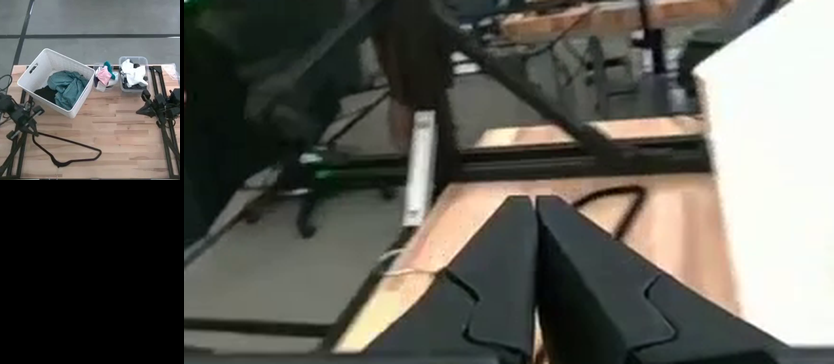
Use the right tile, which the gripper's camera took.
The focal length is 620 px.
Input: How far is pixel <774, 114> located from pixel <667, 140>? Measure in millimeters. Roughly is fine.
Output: 439 mm
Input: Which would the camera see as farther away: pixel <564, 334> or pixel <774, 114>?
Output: pixel <774, 114>
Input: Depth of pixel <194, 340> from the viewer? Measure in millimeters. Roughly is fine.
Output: 2194 mm
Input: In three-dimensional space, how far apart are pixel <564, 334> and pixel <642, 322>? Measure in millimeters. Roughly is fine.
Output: 20 mm
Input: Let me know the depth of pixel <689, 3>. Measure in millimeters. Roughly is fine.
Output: 1643 mm
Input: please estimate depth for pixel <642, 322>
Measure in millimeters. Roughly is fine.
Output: 65 mm
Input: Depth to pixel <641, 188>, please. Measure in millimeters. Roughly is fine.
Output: 747 mm
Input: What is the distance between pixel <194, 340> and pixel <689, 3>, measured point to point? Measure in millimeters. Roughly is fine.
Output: 1987 mm
